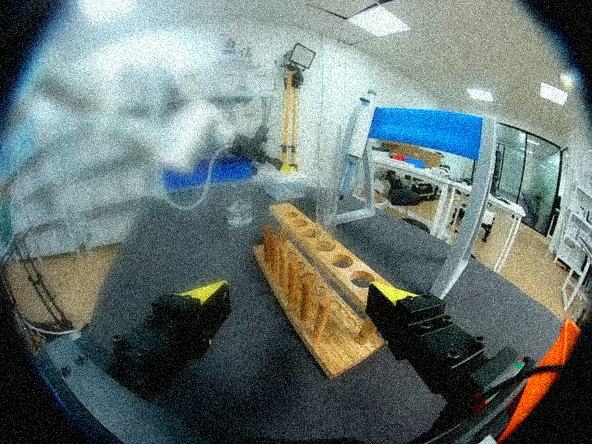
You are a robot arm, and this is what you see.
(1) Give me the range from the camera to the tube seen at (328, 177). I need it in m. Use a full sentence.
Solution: The z-distance from the camera to the tube seen at (328, 177) is 0.17 meters.
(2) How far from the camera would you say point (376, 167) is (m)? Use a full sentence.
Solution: From where the picture was taken, point (376, 167) is about 3.12 meters away.
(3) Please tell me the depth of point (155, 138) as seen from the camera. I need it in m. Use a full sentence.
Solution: The depth of point (155, 138) is 0.32 meters.
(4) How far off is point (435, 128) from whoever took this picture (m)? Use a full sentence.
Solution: Seen from the camera, point (435, 128) lies at a depth of 0.22 meters.
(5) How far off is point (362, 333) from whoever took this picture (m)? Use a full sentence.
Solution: Point (362, 333) is at a depth of 0.16 meters.
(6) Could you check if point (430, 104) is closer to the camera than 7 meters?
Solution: yes
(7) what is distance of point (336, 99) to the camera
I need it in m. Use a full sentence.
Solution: The distance between the camera and point (336, 99) comes out to 2.47 meters.
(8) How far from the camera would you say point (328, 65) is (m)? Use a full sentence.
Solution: The photo places point (328, 65) at a depth of 2.18 meters.
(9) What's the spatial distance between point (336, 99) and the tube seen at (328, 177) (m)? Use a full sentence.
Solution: Between point (336, 99) and the tube seen at (328, 177), the distance is 2.89 meters.
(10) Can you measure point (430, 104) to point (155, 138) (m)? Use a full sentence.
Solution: The distance separating point (430, 104) and point (155, 138) is roughly 5.54 meters.
